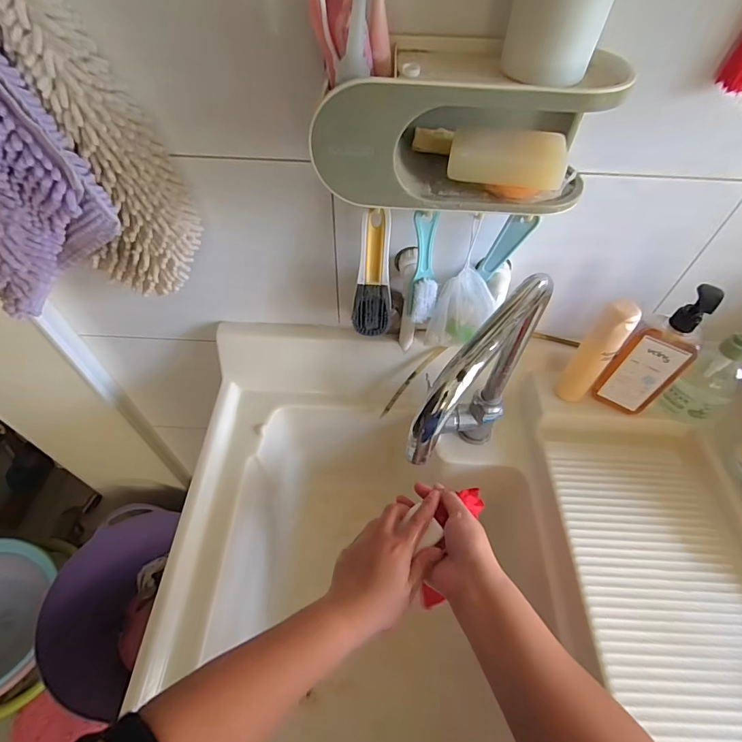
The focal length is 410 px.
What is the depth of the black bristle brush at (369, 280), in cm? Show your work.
Edges: (372, 208), (372, 336)
Real span across the view: about 15.4 cm
Span in the image = 336 - 208 = 128 px
Distance from the camera = focal length * real span / span in the image = 410 * 15.4 / 128 = 49.3 cm
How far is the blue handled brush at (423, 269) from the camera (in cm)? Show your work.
Edges: (428, 212), (420, 325)
Real span across the view: about 13.3 cm
Span in the image = sqrt((428 - 420)^2 + (325 - 212)^2) = 113 px
Distance from the camera = focal length * real span / span in the image = 410 * 13.3 / 113 = 48.3 cm
